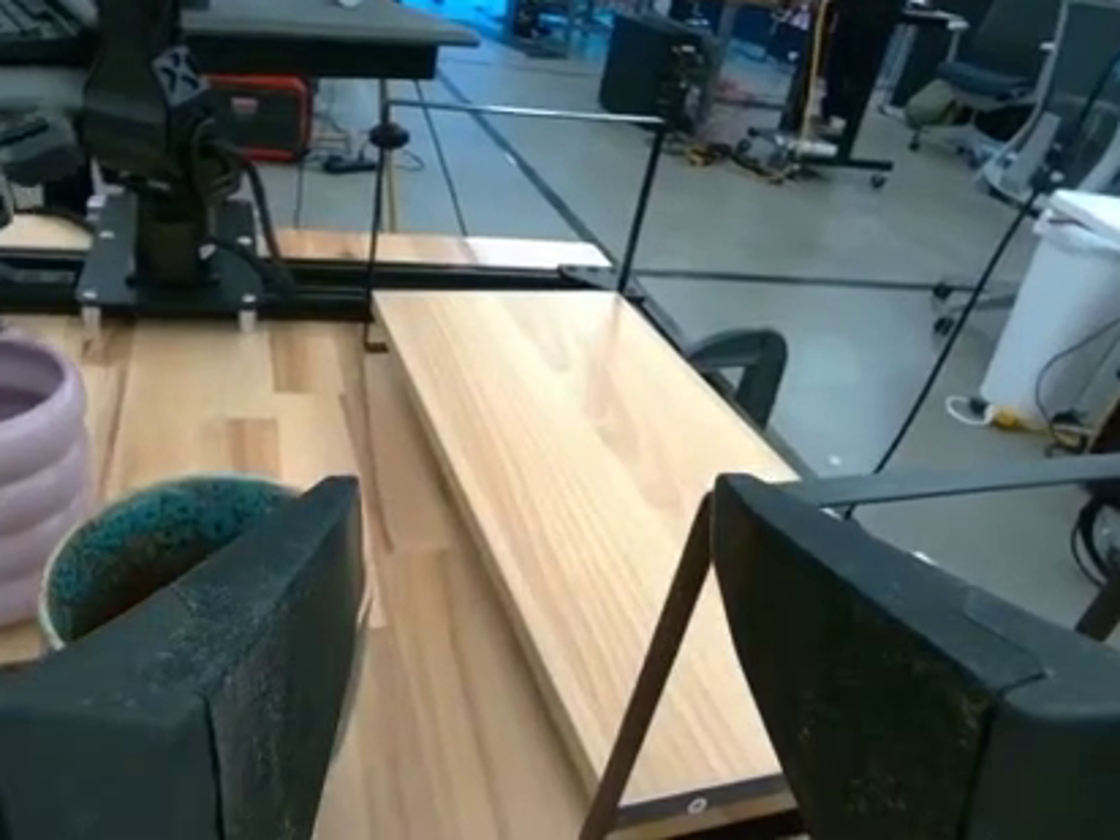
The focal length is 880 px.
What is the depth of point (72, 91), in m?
0.88
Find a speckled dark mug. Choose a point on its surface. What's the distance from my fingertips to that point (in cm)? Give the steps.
Where the fingertips would meet: pixel (548, 507), depth ~ 10.9 cm
Speckled dark mug: pixel (172, 523), depth ~ 31.2 cm
Ahead = object depth - fingertip depth = 31.2 - 10.9 = 20.3 cm
Right of the fingertips ~ -11.3 cm
Down from the fingertips ~ 4.1 cm
Total distance = sqrt(ahead**2 + right**2 + down**2) = sqrt(20.3**2 + (-11.3)**2 + 4.1**2) = 23.6 cm
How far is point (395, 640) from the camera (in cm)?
41.1
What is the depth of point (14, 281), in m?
0.61
